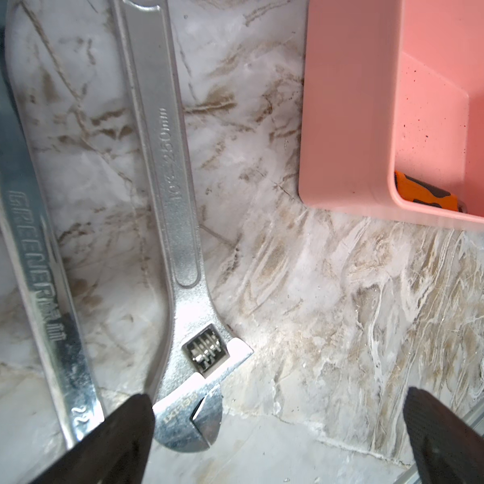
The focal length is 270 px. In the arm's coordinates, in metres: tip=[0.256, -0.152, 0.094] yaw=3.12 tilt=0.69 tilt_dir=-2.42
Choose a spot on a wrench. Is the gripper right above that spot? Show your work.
Wrench: pixel (204, 351)
Where the gripper would land: (216, 342)
Gap right in the image: about -0.007 m
Gap up in the image: about -0.003 m
Image right, in the arm's axes = (cos(yaw), sin(yaw)) = (cos(3.12), sin(3.12)) = (-1.000, 0.022)
Image up, in the arm's axes = (-sin(yaw), cos(yaw)) = (-0.022, -1.000)
Move = gap right * image right + gap up * image up = -0.007 * (-1.000, 0.022) + (-0.003) * (-0.022, -1.000) = (0.007, 0.003) m
New position = tip + move = (0.256, -0.152) + (0.007, 0.003) = (0.263, -0.149) m
Length of the move = sqrt(0.007^2 + 0.003^2) = 0.008 m
Lined up (within 0.02 m)? 0.008 < 0.02, so yes
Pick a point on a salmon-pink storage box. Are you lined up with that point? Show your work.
Salmon-pink storage box: pixel (441, 94)
Where the gripper would land: (216, 342)
Gap right in the image: about 0.224 m
Gap up in the image: about 0.187 m
Image right, in the arm's axes = (cos(yaw), sin(yaw)) = (cos(3.12), sin(3.12)) = (-1.000, 0.022)
Image up, in the arm's axes = (-sin(yaw), cos(yaw)) = (-0.022, -1.000)
Move = gap right * image right + gap up * image up = 0.224 * (-1.000, 0.022) + 0.187 * (-0.022, -1.000) = (-0.228, -0.182) m
New position = tip + move = (0.256, -0.152) + (-0.228, -0.182) = (0.028, -0.334) m
Length of the move = sqrt((-0.228)^2 + (-0.182)^2) = 0.292 m
Lined up (within 0.02 m)? 0.292 >= 0.02, so no
